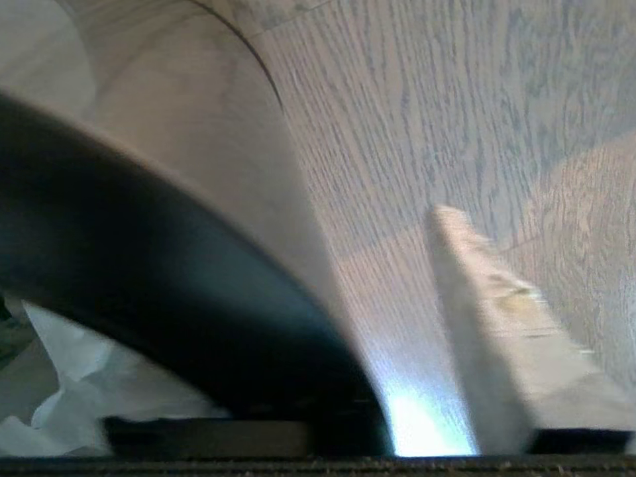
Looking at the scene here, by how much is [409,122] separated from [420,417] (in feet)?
1.469

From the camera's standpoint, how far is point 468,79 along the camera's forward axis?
0.405m

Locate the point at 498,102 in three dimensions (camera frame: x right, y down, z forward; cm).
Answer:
(17.7, -13.4, 42.3)

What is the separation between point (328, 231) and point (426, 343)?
227 mm

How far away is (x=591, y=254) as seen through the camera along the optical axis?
0.541 meters

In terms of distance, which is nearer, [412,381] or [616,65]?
[616,65]

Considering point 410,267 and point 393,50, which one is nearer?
point 393,50

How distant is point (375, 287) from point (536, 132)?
0.778 feet

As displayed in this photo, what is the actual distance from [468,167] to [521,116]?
7.1cm

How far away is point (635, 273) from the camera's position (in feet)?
1.865

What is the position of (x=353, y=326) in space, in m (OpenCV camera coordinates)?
(0.043, 0.107, 0.516)

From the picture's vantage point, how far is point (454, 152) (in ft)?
1.440

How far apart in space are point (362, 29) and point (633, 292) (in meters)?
0.520

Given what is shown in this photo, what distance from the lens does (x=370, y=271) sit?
0.483 metres

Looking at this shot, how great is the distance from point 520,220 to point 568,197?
0.194 ft

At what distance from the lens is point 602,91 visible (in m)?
0.438

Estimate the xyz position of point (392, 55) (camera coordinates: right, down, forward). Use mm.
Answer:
(66, -162, 381)

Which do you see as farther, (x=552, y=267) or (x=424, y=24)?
(x=552, y=267)

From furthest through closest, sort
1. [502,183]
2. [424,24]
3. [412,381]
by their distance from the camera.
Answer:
[412,381]
[502,183]
[424,24]

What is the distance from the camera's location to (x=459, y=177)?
1.489ft

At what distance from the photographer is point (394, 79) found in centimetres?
39.2

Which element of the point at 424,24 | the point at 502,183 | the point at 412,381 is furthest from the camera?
the point at 412,381

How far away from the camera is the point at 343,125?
0.400m
